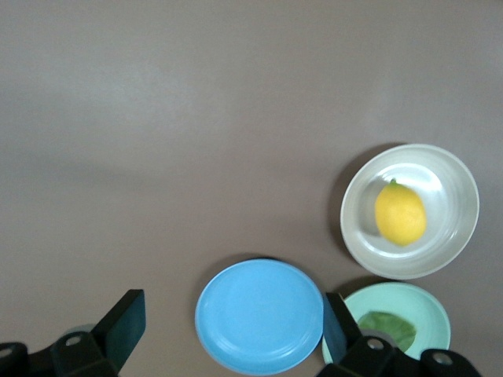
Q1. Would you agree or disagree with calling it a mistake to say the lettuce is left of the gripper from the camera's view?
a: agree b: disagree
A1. a

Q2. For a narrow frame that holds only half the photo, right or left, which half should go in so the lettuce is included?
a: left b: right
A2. b

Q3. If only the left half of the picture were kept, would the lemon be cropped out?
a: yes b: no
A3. a

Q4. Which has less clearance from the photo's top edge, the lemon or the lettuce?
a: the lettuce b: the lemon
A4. b

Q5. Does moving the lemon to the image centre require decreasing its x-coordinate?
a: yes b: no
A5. a

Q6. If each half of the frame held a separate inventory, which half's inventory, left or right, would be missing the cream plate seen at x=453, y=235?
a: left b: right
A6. a

